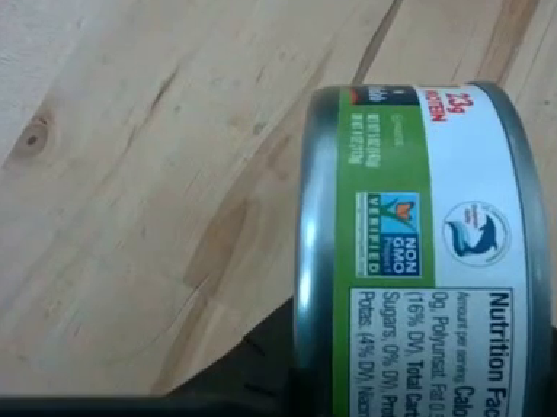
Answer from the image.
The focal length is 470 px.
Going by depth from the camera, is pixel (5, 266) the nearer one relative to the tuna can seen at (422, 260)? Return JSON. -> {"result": false}
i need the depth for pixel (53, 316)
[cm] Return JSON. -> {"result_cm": 14.6}
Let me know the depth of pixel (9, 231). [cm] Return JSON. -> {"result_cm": 15.2}
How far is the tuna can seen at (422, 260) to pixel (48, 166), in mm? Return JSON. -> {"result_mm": 129}
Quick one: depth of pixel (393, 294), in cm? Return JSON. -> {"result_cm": 6.2}
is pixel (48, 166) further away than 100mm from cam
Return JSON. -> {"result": true}
